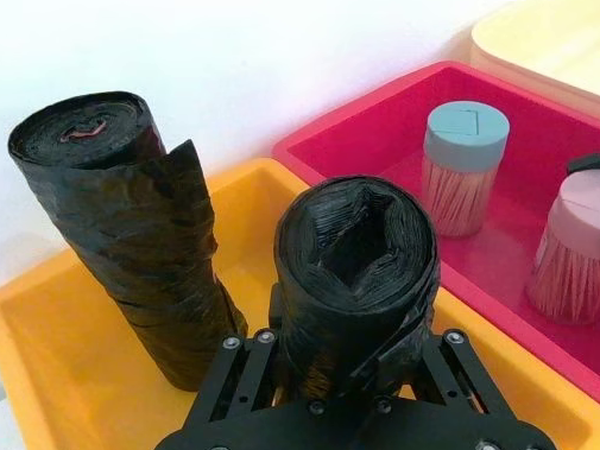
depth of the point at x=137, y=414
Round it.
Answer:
The depth is 10 in.
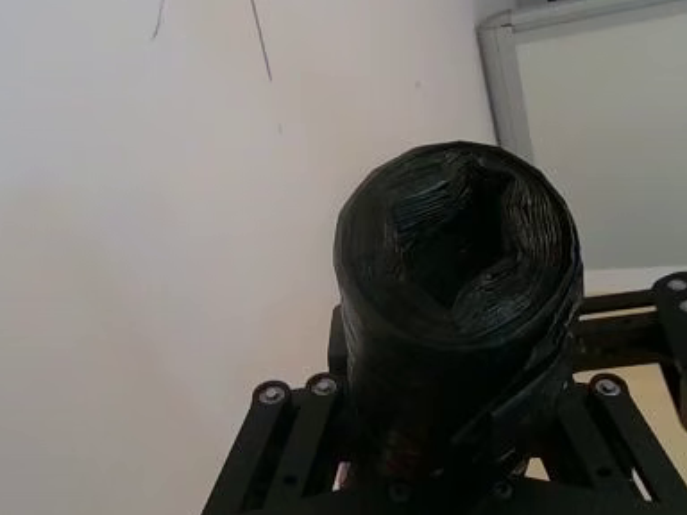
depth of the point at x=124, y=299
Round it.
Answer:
The depth is 10 in.
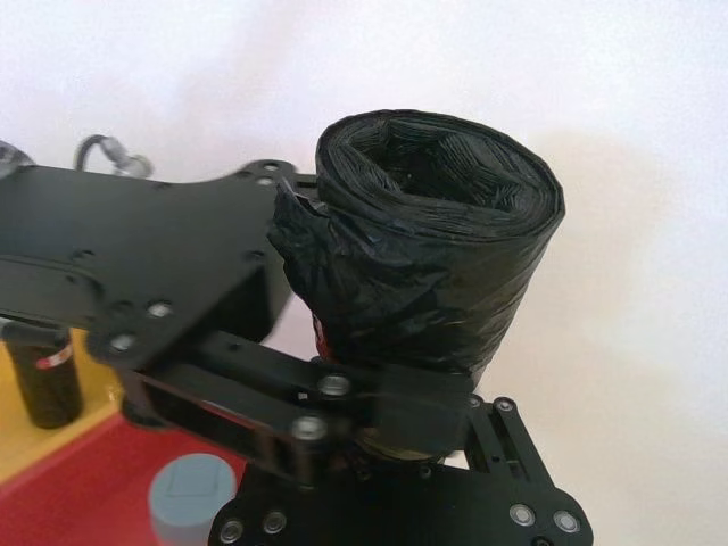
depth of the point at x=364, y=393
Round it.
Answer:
The depth is 4 in.
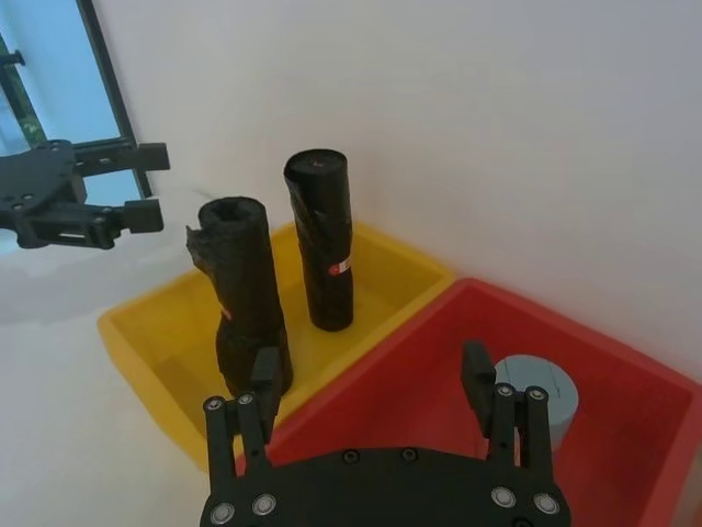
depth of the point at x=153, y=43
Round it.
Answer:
The depth is 22 in.
